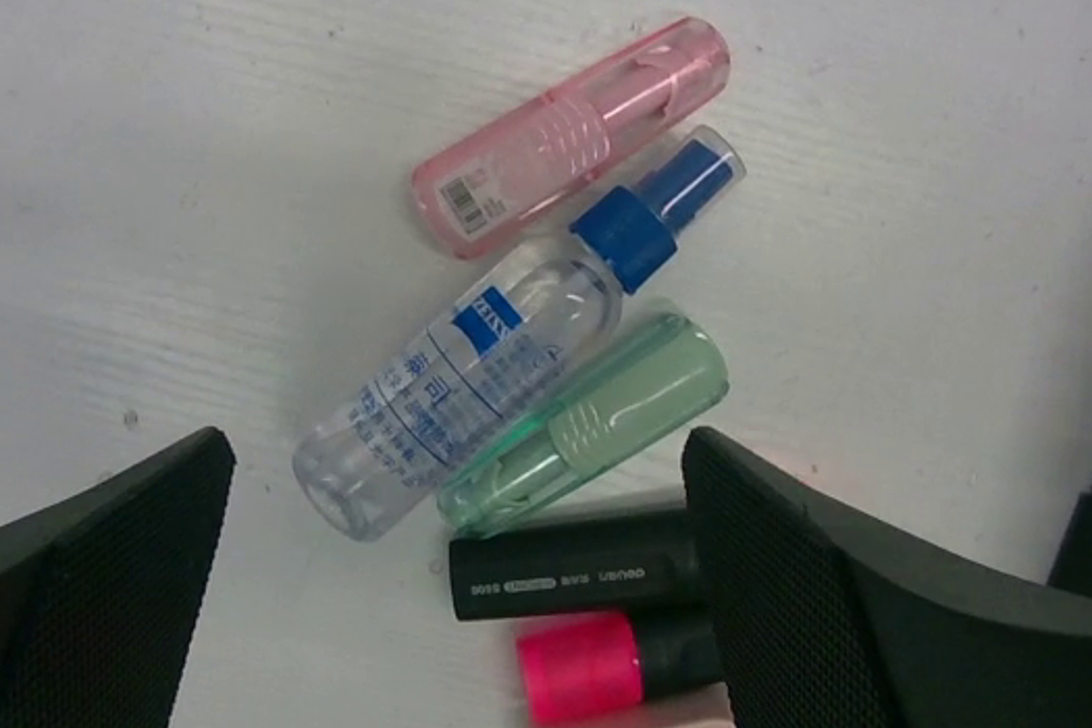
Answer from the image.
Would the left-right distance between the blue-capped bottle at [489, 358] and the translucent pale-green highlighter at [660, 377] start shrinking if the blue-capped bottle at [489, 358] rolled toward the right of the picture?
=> yes
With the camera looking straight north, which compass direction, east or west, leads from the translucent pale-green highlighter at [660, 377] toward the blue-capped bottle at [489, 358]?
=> west
